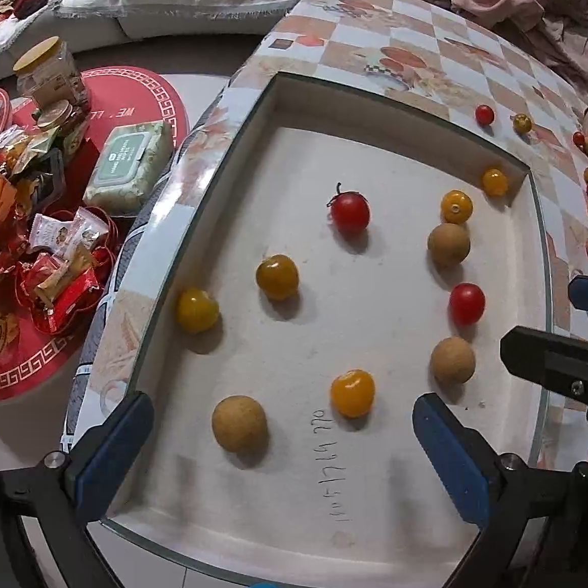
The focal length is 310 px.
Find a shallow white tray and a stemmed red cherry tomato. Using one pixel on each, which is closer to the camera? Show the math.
Shallow white tray: pixel (344, 509), depth ≈ 13.4 cm
Stemmed red cherry tomato: pixel (349, 205), depth ≈ 16.1 cm
Comparison: 13.4 < 16.1
Closer to the camera: shallow white tray
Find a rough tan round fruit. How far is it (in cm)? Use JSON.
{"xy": [237, 420], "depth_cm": 12.5}
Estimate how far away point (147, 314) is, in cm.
16.6
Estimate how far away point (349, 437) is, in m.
0.145
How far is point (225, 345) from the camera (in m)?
0.158
